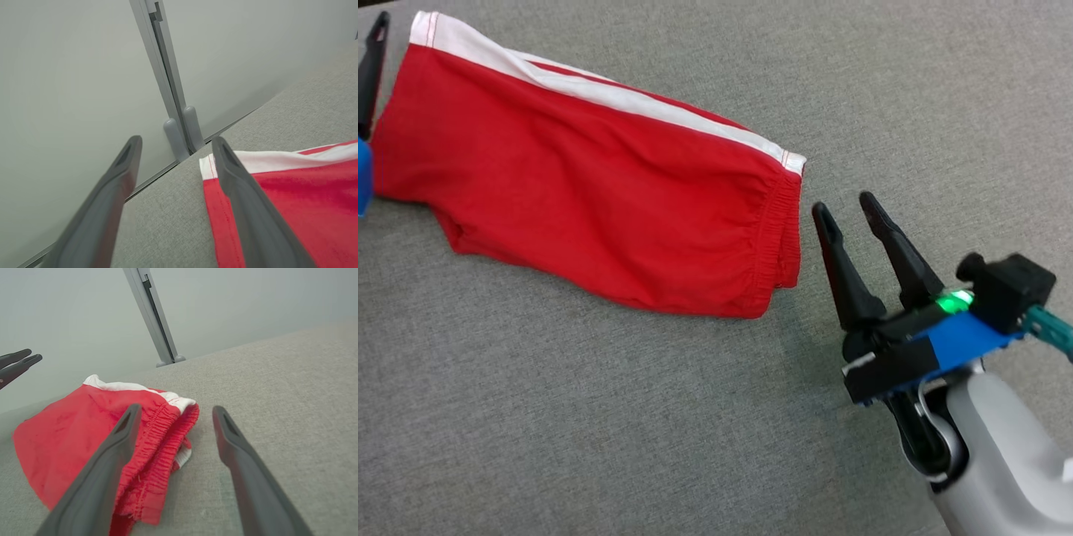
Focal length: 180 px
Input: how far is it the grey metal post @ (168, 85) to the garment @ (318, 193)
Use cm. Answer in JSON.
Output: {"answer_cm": 33.9}
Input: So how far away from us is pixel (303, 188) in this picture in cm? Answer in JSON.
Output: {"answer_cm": 17.5}
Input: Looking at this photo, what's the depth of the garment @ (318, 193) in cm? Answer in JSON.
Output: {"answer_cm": 16.9}
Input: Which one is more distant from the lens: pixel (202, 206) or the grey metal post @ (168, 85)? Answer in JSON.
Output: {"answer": "grey metal post @ (168, 85)"}
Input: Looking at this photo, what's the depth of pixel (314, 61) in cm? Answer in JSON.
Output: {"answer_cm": 67.9}
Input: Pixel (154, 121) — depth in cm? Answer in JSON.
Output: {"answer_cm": 44.8}
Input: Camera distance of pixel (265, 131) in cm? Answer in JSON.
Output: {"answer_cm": 24.2}
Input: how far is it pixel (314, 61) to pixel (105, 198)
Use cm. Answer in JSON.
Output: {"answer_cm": 87.7}
